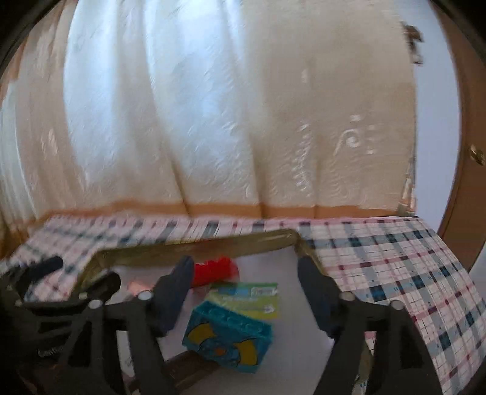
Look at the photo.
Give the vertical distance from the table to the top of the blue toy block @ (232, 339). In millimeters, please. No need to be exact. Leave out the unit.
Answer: 65
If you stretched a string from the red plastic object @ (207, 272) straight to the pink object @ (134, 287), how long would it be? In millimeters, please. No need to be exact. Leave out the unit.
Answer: 96
